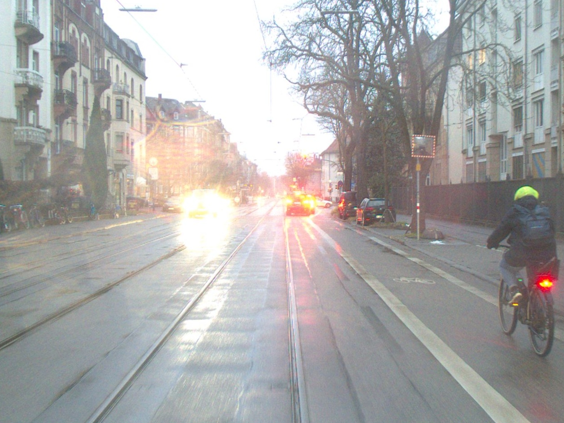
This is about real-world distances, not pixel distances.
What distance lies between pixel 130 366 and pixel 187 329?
1804 millimetres

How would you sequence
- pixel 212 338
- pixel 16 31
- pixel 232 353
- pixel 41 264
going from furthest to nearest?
pixel 16 31 → pixel 41 264 → pixel 212 338 → pixel 232 353

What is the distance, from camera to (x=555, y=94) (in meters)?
40.2

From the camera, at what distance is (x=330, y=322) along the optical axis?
8.97 metres

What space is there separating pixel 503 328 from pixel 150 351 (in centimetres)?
373

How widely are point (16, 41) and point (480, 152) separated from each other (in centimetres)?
3379

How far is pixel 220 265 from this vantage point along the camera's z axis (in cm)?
1587

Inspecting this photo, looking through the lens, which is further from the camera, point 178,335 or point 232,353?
point 178,335

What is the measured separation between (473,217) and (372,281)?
81.3ft

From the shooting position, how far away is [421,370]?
21.1 feet

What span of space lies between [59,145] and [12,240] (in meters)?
32.8

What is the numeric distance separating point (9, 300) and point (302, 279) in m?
4.97

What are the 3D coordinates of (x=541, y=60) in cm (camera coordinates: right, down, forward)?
(1522, -842, 4211)

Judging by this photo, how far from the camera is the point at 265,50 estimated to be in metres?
42.5

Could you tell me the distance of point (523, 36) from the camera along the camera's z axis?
44787 millimetres

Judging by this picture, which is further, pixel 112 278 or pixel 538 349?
pixel 112 278

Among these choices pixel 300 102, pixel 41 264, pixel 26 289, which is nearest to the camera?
pixel 26 289

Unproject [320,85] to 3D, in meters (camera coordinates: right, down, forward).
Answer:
(2.39, -7.46, 44.95)

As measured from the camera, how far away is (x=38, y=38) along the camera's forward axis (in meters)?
47.9

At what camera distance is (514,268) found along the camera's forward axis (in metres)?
7.48

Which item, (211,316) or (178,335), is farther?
(211,316)

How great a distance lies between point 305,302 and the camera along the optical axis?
10.5 m

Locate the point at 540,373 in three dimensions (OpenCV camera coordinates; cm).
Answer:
(240, 144, 674)
